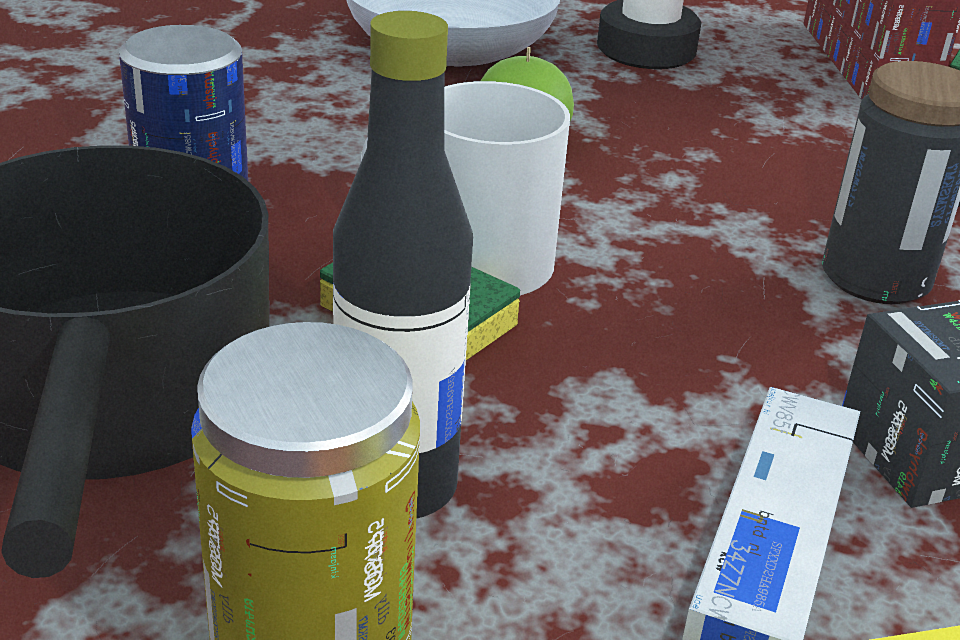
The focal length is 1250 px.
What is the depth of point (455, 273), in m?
0.52
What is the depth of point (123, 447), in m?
0.59
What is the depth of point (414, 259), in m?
0.51
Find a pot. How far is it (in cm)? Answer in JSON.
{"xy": [155, 352], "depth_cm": 56.7}
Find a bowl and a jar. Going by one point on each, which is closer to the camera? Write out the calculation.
Bowl: pixel (473, 13), depth ≈ 112.7 cm
Jar: pixel (307, 486), depth ≈ 40.9 cm
Compare the depths: 40.9 < 112.7
Closer: jar
